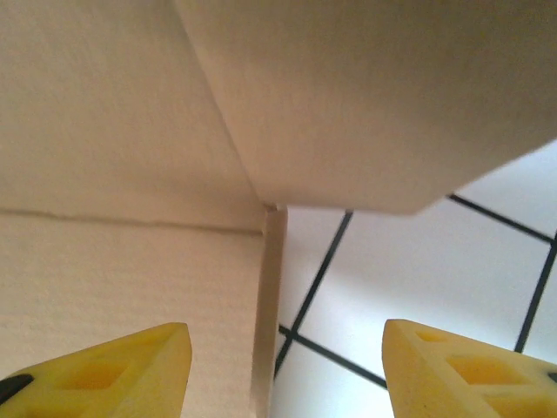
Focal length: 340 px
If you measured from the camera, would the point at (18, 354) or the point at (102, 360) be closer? The point at (102, 360)
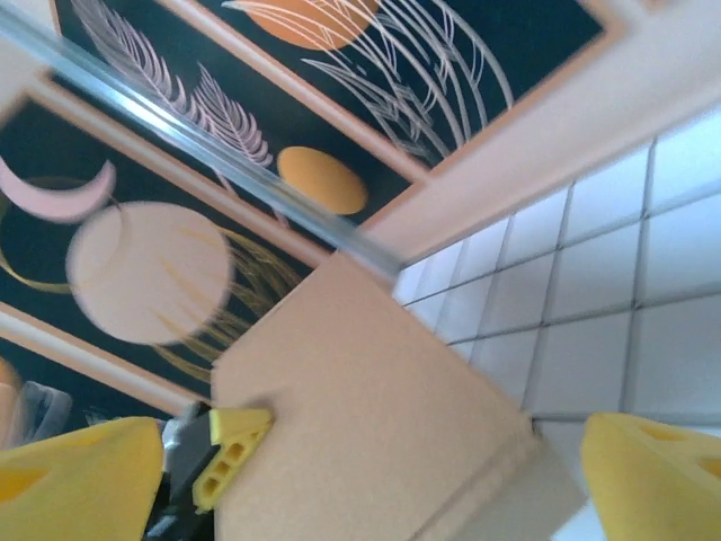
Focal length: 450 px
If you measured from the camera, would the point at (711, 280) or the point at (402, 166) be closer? The point at (711, 280)
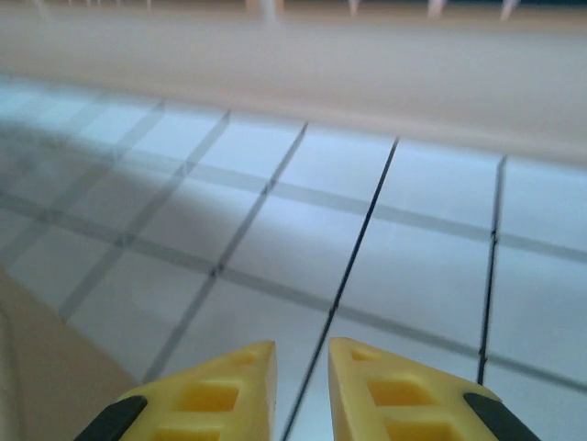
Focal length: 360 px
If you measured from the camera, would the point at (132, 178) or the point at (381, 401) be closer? The point at (381, 401)
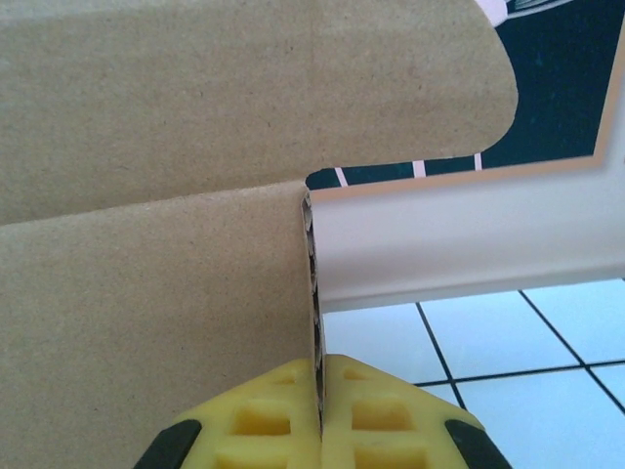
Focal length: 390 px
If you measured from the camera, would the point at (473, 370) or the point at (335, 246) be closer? The point at (473, 370)
